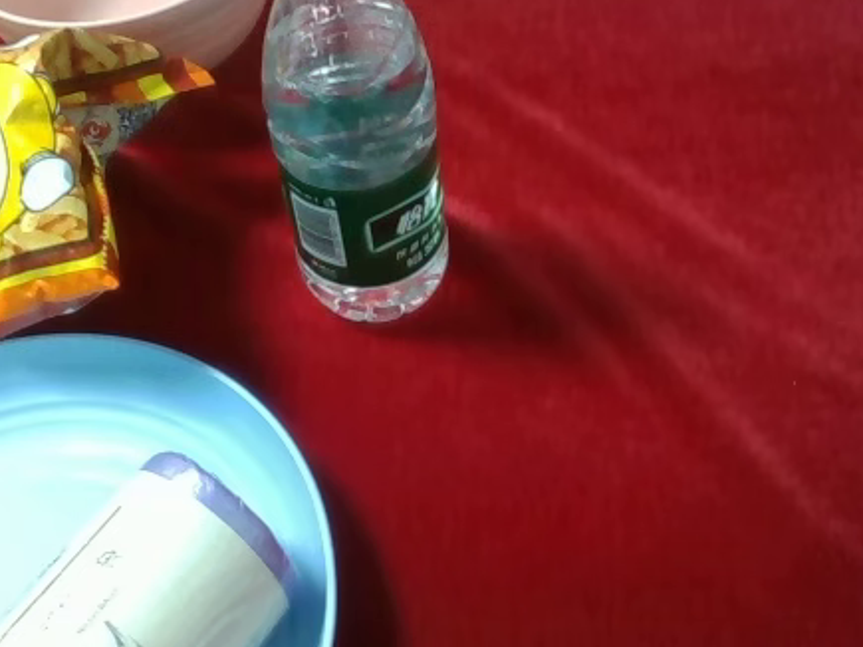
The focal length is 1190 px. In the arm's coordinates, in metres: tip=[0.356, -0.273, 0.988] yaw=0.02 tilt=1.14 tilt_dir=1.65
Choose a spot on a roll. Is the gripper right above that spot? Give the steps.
Roll: at (125, 614)
Going straight down, the gripper lands: below the image
Gap right in the image ≈ -0.094 m
Gap up in the image ≈ 0.086 m
Image right, in the arm's axes = (cos(yaw), sin(yaw)) = (cos(0.02), sin(0.02)) = (1.000, 0.020)
Image up, in the arm's axes = (-sin(yaw), cos(yaw)) = (-0.020, 1.000)
Move = gap right × image right + gap up × image up = -0.094 × (1.000, 0.020) + 0.086 × (-0.020, 1.000) = (-0.096, 0.084) m
Goal = tip + move = (0.356, -0.273) + (-0.096, 0.084) = (0.260, -0.189) m
Distance to move = √((-0.096)² + 0.084²) = 0.128 m
Lined up (within 0.02 m)? 0.128 ≥ 0.02, so no
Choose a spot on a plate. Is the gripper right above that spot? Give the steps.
Plate: at (38, 415)
Going straight down, the gripper lands: below the image
Gap right in the image ≈ -0.154 m
Gap up in the image ≈ 0.186 m
Image right, in the arm's axes = (cos(yaw), sin(yaw)) = (cos(0.02), sin(0.02)) = (1.000, 0.020)
Image up, in the arm's axes = (-sin(yaw), cos(yaw)) = (-0.020, 1.000)
Move = gap right × image right + gap up × image up = -0.154 × (1.000, 0.020) + 0.186 × (-0.020, 1.000) = (-0.158, 0.183) m
Goal = tip + move = (0.356, -0.273) + (-0.158, 0.183) = (0.198, -0.090) m
Distance to move = √((-0.158)² + 0.183²) = 0.242 m
Lined up (within 0.02 m)? 0.242 ≥ 0.02, so no
